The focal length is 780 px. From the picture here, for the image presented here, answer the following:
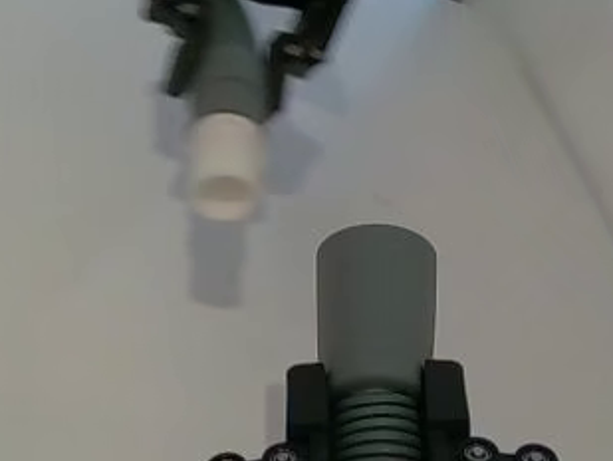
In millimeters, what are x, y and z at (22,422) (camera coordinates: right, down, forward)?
(-94, 64, 258)

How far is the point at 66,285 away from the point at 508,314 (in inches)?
10.70

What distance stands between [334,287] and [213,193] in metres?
0.089

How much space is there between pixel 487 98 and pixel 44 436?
51.4 cm

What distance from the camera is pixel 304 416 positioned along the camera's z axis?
0.525 ft

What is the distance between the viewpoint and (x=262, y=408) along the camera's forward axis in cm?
31.0

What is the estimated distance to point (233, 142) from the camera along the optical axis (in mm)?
263

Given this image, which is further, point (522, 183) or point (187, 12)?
point (522, 183)

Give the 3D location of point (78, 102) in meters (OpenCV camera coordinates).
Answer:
(-0.111, -0.062, 0.393)

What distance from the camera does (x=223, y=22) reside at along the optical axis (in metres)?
0.291

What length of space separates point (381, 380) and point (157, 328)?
0.168m

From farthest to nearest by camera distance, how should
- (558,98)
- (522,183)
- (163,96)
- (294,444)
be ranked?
(558,98) > (522,183) > (163,96) > (294,444)

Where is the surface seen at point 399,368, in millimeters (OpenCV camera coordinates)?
(21, 30, 169)

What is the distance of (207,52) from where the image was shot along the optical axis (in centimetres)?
28.5

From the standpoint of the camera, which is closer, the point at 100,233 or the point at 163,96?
the point at 100,233

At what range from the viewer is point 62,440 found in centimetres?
26.1

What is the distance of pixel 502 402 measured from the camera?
0.414 m

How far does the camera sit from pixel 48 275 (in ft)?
1.012

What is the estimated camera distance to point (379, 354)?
0.558 feet

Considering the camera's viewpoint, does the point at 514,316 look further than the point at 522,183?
No

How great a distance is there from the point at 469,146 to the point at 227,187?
0.368 meters

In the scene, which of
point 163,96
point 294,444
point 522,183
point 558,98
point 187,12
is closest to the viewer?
point 294,444

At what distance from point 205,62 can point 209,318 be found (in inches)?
4.34
